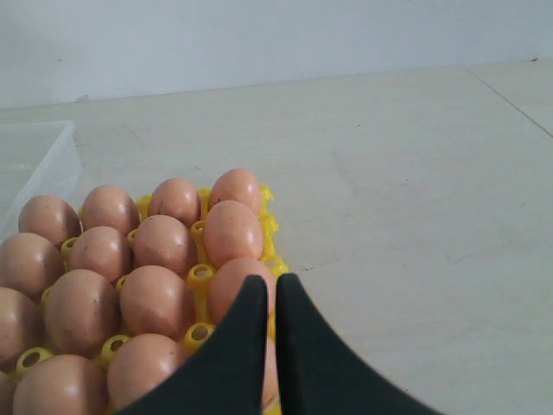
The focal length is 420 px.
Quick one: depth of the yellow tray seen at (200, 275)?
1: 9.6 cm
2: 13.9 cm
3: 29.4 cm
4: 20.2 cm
3
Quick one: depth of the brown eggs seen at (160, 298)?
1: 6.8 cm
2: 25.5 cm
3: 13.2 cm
2
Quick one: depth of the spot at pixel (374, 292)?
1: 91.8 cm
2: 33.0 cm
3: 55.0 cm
2
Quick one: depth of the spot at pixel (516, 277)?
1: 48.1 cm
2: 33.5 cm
2
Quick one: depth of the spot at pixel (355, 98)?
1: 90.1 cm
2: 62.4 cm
2
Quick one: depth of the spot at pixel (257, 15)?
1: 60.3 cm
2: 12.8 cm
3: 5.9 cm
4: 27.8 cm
1
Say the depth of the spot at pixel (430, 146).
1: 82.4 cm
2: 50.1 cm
2
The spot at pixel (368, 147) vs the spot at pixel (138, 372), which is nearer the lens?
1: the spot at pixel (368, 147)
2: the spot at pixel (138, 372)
2
